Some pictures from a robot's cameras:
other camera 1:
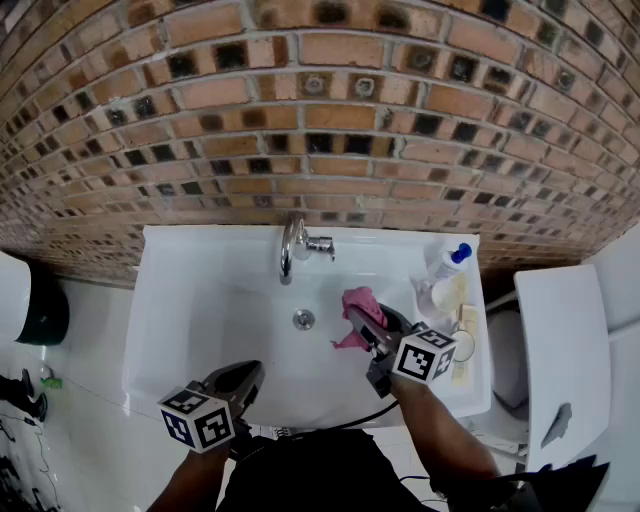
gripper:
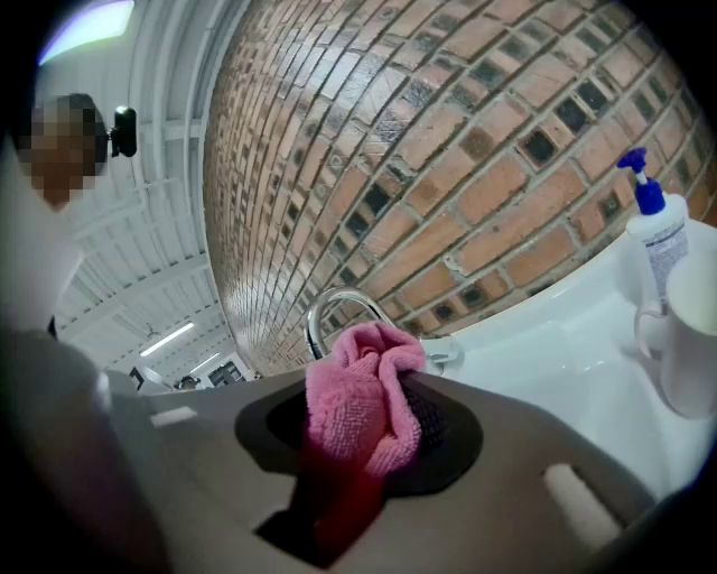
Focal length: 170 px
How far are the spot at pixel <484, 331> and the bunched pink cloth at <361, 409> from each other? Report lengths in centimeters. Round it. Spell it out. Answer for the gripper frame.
Twenty-eight centimetres.

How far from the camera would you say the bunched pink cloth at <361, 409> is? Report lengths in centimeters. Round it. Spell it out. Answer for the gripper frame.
Seven centimetres.

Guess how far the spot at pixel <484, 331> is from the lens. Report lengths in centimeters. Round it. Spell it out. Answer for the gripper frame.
Twenty-five centimetres.

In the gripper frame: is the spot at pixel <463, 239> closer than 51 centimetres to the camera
Yes.

